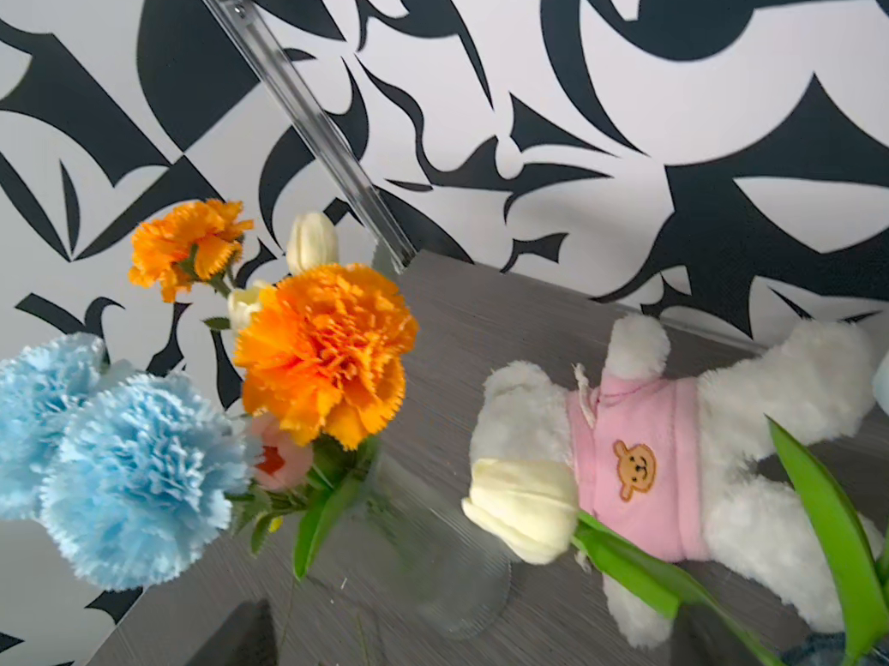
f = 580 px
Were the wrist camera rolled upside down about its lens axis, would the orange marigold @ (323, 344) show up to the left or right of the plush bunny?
right
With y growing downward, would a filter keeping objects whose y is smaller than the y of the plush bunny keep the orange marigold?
yes
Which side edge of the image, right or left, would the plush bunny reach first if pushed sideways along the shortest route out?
right
